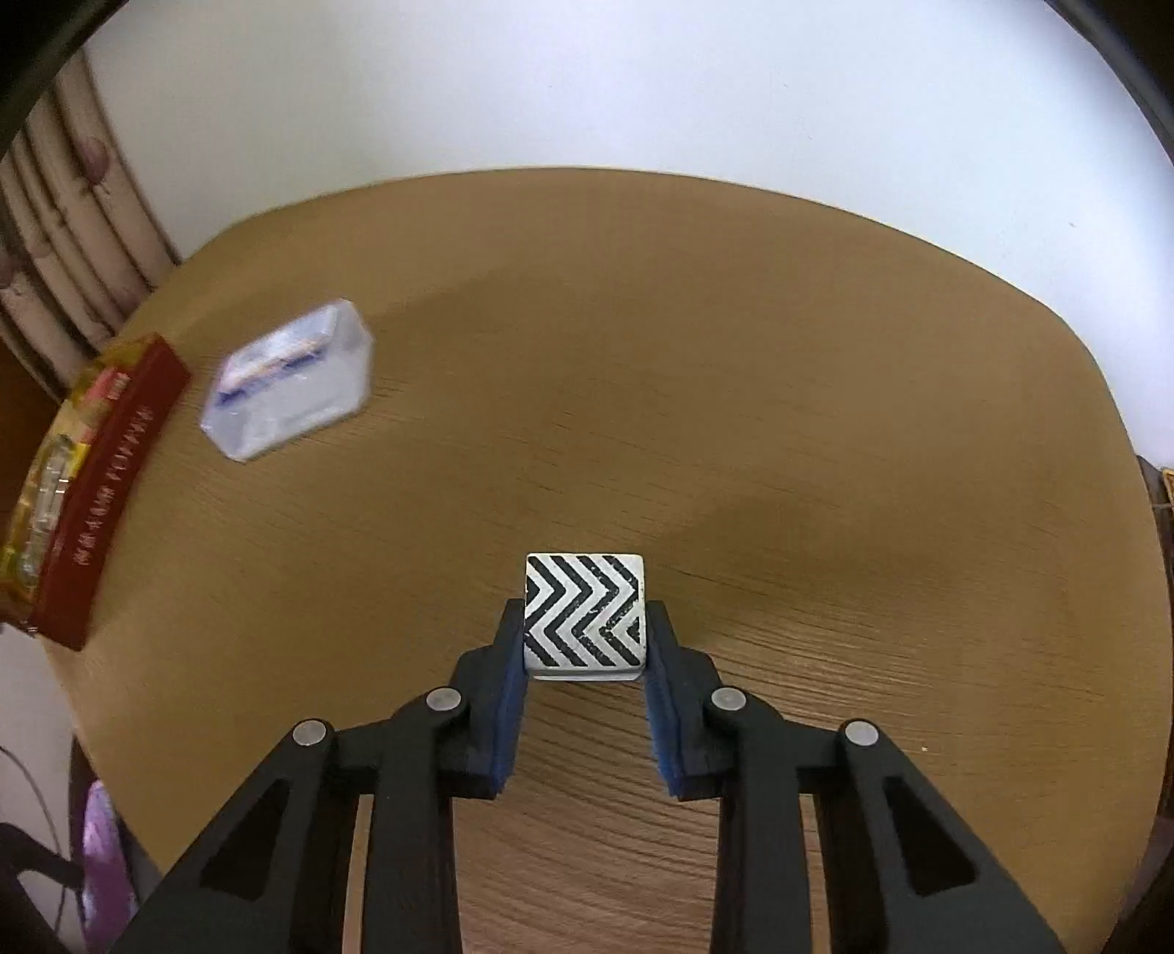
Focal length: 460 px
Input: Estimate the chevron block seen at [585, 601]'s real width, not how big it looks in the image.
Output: 2.7cm.
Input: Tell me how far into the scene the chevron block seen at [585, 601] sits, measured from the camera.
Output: 10.3cm.
